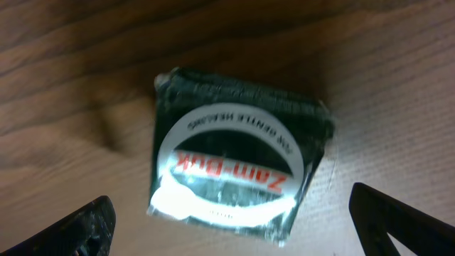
<question>From the camera's perspective on the wrist, up or down to point at the packet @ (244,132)? Format: JSON</question>
<answer>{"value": "up"}</answer>
<question>Please tell me the depth of the packet as seen from the camera. (Unit: m) Format: JSON</question>
<answer>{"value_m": 0.082}</answer>
